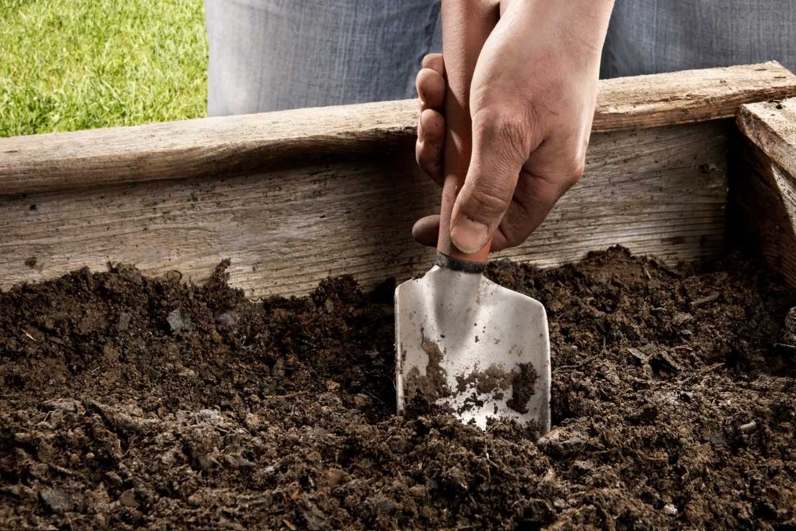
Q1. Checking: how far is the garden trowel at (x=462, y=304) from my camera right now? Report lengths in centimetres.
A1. 63.9 cm

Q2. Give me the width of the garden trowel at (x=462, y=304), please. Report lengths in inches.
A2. 2.7 in

